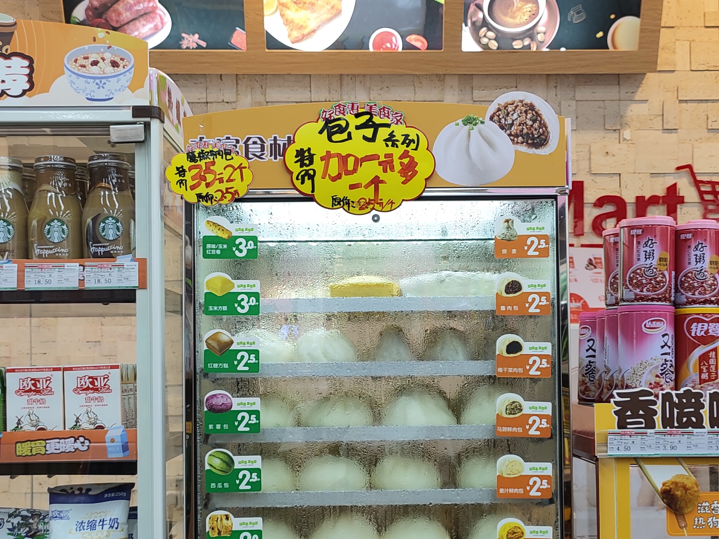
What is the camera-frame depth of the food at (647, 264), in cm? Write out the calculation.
Edge pixels: (647, 216), (647, 302)
Real span across the line of sight: about 10.5 cm
Apparent span = 302 - 216 = 86 px
Focal length: about 1040 px
Distance from the camera = focal length * real span / apparent span = 1040 * 10.5 / 86 = 127.0 cm
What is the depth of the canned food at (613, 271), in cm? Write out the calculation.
Edge pixels: (611, 228), (612, 307)
Real span across the line of sight: about 10.5 cm
Apparent span = sqrt((612 - 611)^2 + (307 - 228)^2) = 79 px
Distance from the camera = focal length * real span / apparent span = 1040 * 10.5 / 79 = 138.2 cm
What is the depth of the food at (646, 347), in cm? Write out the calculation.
Edge pixels: (645, 303), (646, 387)
Real span across the line of sight: about 10.2 cm
Apparent span = sqrt((646 - 645)^2 + (387 - 303)^2) = 84 px
Distance from the camera = focal length * real span / apparent span = 1040 * 10.2 / 84 = 126.3 cm
